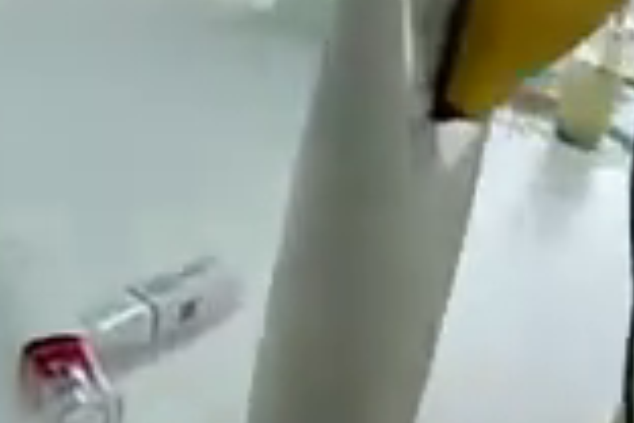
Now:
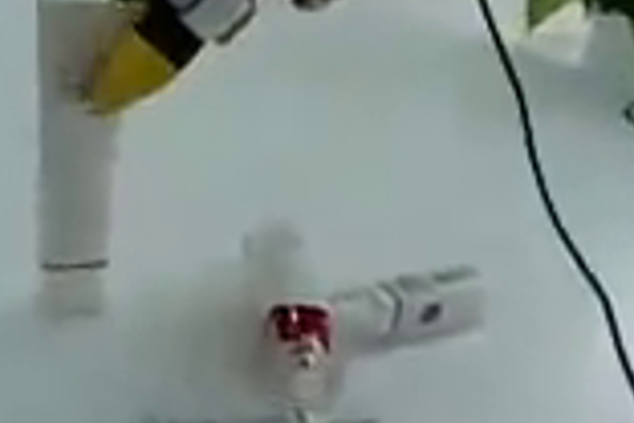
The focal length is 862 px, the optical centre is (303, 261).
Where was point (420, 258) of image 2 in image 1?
[163, 255]
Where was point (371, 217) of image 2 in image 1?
[97, 210]
